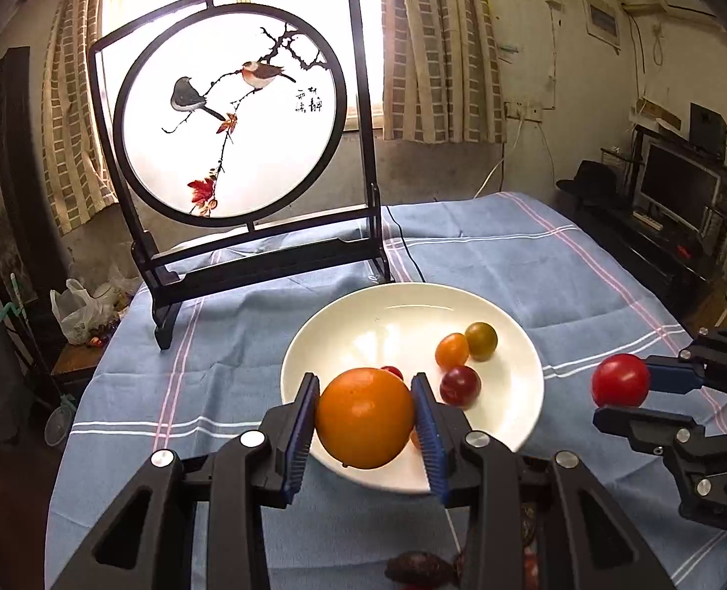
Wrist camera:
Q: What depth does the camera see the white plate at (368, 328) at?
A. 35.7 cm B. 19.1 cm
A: A
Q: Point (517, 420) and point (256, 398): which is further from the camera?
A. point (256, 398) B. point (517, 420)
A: A
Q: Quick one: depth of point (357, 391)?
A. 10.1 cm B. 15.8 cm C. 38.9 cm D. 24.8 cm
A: A
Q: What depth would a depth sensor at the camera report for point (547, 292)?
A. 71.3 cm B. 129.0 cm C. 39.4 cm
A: C
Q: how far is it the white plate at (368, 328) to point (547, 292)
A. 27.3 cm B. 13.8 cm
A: A
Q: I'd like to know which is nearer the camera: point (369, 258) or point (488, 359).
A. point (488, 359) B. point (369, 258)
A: A
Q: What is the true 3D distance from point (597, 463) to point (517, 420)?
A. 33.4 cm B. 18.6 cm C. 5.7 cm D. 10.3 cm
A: D
